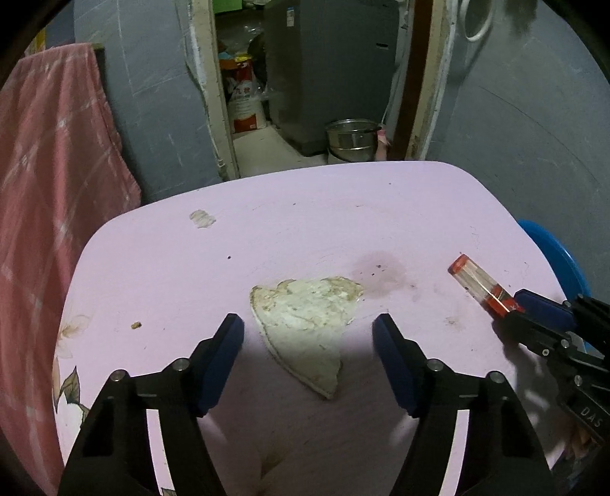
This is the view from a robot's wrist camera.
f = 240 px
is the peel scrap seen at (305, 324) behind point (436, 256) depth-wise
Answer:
nope
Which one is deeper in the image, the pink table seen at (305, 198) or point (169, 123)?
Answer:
point (169, 123)
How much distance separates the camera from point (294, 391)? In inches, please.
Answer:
3.8
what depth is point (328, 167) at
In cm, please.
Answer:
20.4
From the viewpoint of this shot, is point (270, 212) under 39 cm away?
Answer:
yep
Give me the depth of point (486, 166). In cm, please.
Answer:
60.4
